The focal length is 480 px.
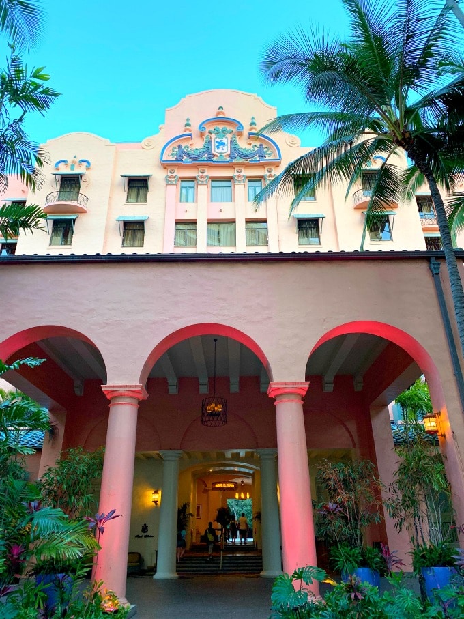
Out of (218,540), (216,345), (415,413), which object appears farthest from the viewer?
(218,540)

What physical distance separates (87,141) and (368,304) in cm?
1995

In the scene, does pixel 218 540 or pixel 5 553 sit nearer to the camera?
pixel 5 553

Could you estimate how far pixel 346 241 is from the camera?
22203 mm

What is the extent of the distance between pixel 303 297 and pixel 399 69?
521cm

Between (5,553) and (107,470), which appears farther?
(107,470)

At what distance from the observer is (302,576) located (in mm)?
6965

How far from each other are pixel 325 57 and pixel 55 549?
10.6m

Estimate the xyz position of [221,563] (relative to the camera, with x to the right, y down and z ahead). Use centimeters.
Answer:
(-39, 927, 1767)

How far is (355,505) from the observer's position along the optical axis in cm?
925

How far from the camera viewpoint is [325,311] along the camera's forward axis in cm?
977

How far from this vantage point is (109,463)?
861 cm

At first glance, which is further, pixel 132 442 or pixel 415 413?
pixel 415 413

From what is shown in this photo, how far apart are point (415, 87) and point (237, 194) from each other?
13.2 metres

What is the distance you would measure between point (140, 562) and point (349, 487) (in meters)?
10.9

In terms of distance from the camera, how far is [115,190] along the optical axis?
23.7 meters

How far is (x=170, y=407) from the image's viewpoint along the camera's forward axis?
1454 centimetres

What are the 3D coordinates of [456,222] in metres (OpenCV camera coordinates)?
(6.00, -2.33, 12.91)

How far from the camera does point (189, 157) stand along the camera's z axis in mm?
24000

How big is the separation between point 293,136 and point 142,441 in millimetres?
17475

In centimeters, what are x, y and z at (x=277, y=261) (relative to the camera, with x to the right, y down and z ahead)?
(96, -101, 1027)

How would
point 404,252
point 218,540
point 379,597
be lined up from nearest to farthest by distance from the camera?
point 379,597, point 404,252, point 218,540

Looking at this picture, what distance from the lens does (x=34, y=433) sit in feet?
54.2
